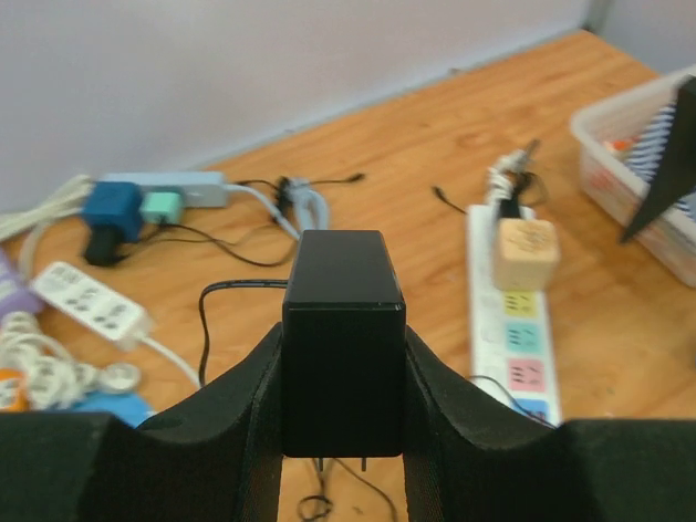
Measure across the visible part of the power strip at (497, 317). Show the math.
Real span ≈ 8.1 cm
Edge pixels: (471, 321), (546, 311)
Span in pixels = √((546 - 471)² + (321 - 311)²) = 76 px
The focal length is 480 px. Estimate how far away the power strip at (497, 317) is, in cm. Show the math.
Depth = focal length × real span / span in pixels = 480 × 8.1 / 76 = 51.2 cm
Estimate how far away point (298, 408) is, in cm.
11.8
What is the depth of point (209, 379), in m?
0.52
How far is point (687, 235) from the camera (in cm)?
48.5
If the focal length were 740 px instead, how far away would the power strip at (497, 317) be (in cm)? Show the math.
Depth = focal length × real span / span in pixels = 740 × 8.1 / 76 = 78.9 cm
